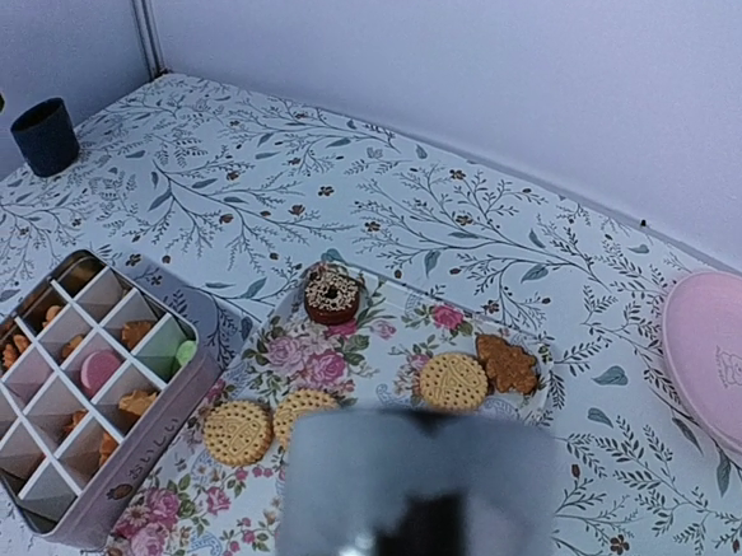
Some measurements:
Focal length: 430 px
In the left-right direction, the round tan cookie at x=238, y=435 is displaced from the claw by 11 cm left.
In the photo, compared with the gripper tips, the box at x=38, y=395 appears higher.
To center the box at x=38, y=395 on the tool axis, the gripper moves 26 cm left and 8 cm down.
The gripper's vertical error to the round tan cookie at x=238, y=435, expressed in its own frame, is 12 cm down.
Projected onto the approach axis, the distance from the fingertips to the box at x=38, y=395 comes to 10 cm.
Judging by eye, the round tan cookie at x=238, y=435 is 26 cm from the camera.
